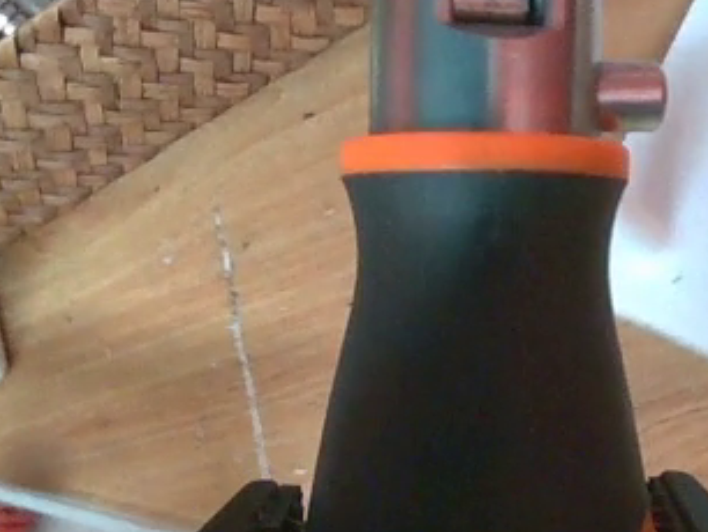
Operator: Is the surface at 611,415 nearer than 3.9 cm to the camera or not? Write 1 for yes and 0 for no.
Robot: 0
Operator: Looking at this photo, is the surface at 156,385 or the surface at 378,253 farther from where the picture was taken?
Robot: the surface at 156,385
Operator: Which of the surface at 549,345 and the surface at 297,244 is the camera farther from?
Robot: the surface at 297,244
Operator: Let me know the depth of the surface at 607,385.
Robot: 7.5 cm
